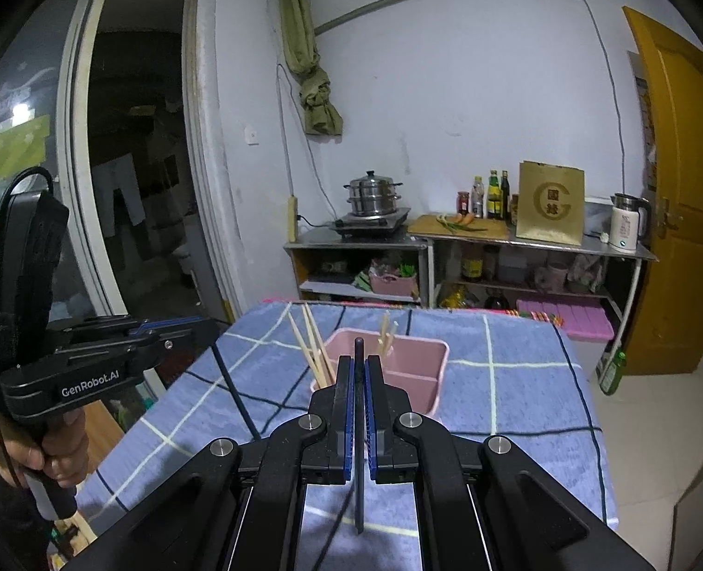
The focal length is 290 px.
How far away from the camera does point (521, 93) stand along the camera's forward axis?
1052 mm

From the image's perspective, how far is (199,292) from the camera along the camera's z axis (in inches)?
80.96

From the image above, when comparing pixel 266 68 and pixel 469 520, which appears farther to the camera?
pixel 266 68

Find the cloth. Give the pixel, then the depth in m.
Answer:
[520,399], 0.362 m

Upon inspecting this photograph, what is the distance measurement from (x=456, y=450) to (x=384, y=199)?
1.389 m

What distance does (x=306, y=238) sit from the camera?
150.5 cm

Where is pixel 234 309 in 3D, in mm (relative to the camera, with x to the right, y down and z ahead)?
(-615, 125, 1412)

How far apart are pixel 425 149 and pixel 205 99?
1176 millimetres

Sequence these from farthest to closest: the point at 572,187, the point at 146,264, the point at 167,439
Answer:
the point at 146,264
the point at 572,187
the point at 167,439

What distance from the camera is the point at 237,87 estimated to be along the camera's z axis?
102.9cm

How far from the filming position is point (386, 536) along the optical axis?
8.64 inches

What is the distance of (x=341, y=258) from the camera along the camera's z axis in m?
1.570

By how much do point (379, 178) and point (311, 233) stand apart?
50.1 centimetres

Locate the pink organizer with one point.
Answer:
(427, 376)

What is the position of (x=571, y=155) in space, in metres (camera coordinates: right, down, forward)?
(1.158, -0.702, 1.058)

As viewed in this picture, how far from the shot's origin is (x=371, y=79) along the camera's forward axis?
137.0 cm

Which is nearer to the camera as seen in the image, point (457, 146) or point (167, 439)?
point (167, 439)

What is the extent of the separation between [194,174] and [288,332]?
1.037m

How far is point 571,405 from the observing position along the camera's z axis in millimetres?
313
